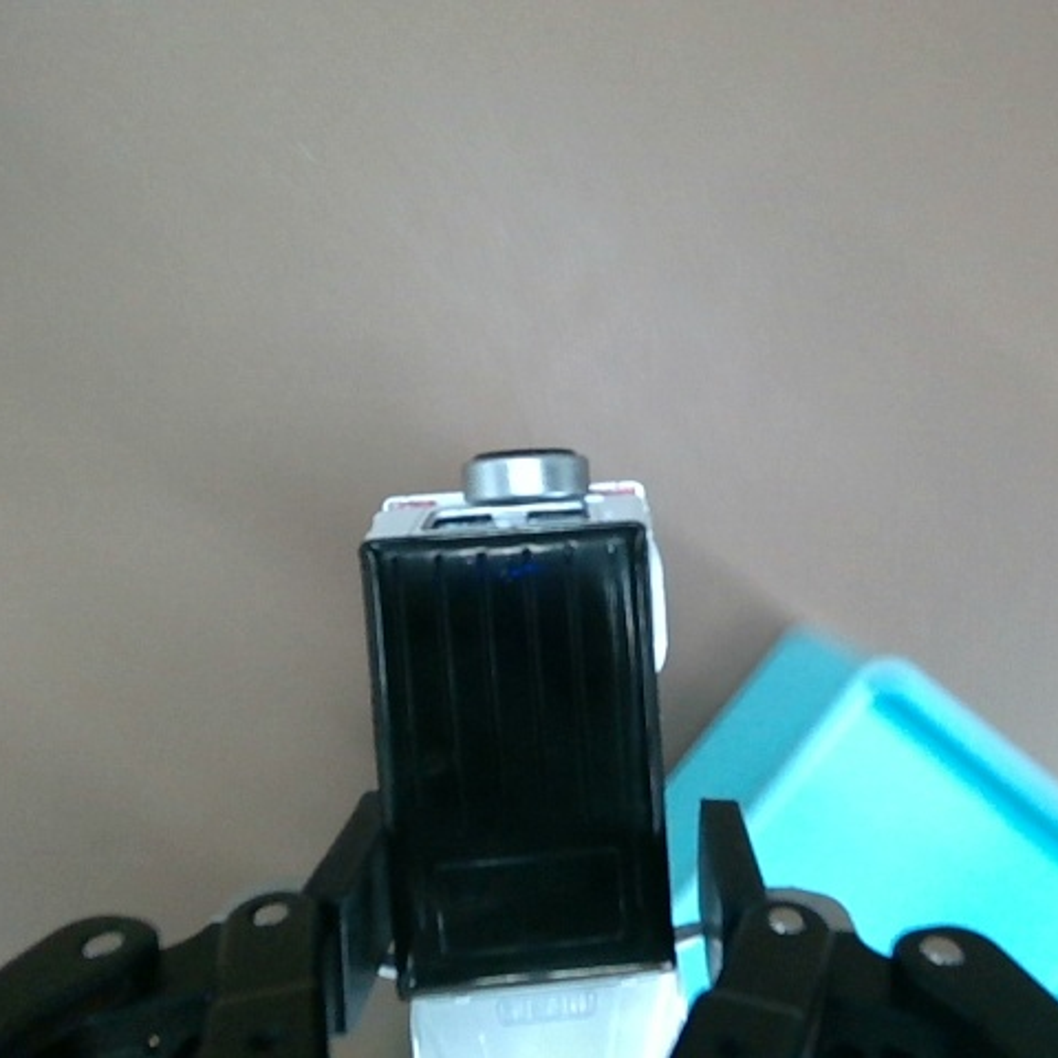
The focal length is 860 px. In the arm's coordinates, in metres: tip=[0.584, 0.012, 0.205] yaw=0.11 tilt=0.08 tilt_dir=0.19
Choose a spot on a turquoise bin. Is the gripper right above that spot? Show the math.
Turquoise bin: at (884, 803)
Spot straight below the gripper: (557, 842)
Gap right in the picture ≈ 0.153 m
Gap up in the picture ≈ -0.090 m (measured in the arm's xy plane; from this camera angle, the point appears above the landing spot)
Picture right, in the arm's axes = (cos(yaw), sin(yaw)) = (cos(0.11), sin(0.11)) = (0.994, 0.110)
Picture up, in the arm's axes = (-sin(yaw), cos(yaw)) = (-0.110, 0.994)
Move = gap right * picture right + gap up * picture up = 0.153 * (0.994, 0.110) + (-0.090) * (-0.110, 0.994) = (0.162, -0.073) m
New position = tip + move = (0.584, 0.012) + (0.162, -0.073) = (0.746, -0.061) m
Length of the move = sqrt(0.162^2 + (-0.073)^2) = 0.178 m
Lined up (within 0.02 m)? 0.178 >= 0.02, so no
